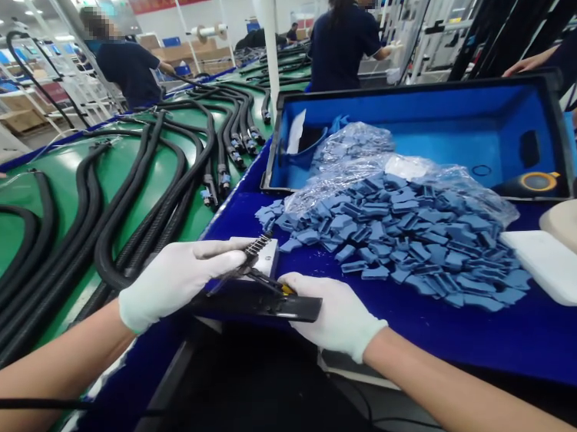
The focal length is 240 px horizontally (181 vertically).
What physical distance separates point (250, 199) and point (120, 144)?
1.266m

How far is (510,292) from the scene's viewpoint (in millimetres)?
366

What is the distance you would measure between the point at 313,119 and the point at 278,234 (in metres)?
0.550

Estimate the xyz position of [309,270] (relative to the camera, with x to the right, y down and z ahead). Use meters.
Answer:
(0.035, 0.128, 0.425)

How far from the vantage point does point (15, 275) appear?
48.0 cm

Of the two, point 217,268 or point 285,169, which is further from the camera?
point 285,169

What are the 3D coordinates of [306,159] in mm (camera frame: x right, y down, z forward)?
(50, -230, 774)

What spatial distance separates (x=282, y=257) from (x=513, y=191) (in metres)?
0.503

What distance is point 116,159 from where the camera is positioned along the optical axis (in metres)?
1.121

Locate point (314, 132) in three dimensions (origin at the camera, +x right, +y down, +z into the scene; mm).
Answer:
(78, -356, 818)

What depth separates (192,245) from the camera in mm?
276

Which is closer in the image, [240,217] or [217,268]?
[217,268]

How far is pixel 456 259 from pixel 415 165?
241 millimetres

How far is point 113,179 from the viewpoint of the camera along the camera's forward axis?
0.909 meters

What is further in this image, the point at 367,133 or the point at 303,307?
the point at 367,133

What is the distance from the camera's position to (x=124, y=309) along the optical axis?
217 mm

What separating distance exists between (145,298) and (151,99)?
2.630m

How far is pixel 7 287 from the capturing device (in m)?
0.452

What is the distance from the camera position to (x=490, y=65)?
157.5 centimetres

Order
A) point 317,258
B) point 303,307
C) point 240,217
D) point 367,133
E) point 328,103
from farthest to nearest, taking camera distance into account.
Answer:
1. point 328,103
2. point 367,133
3. point 240,217
4. point 317,258
5. point 303,307

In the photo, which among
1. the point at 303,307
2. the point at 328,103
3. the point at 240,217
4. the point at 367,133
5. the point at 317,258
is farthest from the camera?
the point at 328,103

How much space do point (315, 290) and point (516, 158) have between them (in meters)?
0.763

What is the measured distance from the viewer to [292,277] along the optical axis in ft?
1.031
